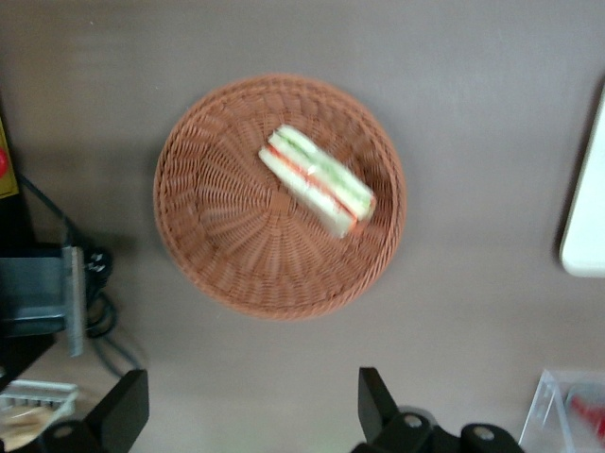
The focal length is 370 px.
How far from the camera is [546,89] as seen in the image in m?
0.428

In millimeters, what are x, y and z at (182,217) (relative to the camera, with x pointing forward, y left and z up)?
(452, 151, 17)

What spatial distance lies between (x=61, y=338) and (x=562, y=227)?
733mm

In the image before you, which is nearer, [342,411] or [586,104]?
[586,104]

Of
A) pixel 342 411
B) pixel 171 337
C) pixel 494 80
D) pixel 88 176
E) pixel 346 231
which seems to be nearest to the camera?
pixel 346 231

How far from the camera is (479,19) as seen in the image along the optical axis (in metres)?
0.406

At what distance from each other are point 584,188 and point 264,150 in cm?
40.4

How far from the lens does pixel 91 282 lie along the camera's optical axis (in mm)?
487

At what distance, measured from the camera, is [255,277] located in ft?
1.603

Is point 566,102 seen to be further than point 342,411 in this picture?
No

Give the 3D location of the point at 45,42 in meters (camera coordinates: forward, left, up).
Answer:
(0.420, 0.298, 0.217)

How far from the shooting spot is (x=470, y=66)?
0.422 meters

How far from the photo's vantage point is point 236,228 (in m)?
0.472

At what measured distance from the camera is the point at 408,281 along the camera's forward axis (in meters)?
0.513

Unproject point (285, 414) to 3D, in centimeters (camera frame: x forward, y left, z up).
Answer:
(59.5, 3.3, -30.0)

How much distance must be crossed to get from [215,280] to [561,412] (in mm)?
581

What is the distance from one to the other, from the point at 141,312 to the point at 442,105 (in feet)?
1.632

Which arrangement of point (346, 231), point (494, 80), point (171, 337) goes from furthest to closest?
point (171, 337)
point (494, 80)
point (346, 231)

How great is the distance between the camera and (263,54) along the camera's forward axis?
16.55 inches

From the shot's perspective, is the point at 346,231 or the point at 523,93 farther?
the point at 523,93

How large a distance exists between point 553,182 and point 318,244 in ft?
1.019

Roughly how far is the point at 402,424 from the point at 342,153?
36.6 cm

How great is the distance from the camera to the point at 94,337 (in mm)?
529
